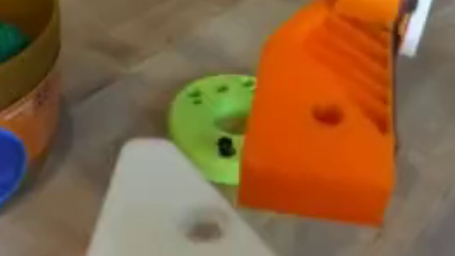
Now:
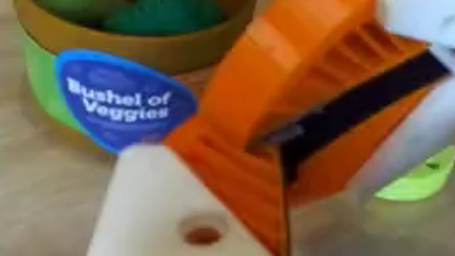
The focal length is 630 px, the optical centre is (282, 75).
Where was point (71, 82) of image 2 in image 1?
out of view
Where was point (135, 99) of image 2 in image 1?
out of view
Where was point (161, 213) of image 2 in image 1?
on the gripper
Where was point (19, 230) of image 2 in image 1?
out of view
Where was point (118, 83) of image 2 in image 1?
out of view
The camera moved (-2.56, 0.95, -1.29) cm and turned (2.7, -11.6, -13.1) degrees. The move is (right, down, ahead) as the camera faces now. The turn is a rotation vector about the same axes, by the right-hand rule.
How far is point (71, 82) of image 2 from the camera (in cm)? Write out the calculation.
In image 1: out of view, so can't triangulate
Depth ≈ 32.8 cm
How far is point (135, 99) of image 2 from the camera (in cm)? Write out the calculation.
In image 1: out of view, so can't triangulate
Depth ≈ 33.2 cm
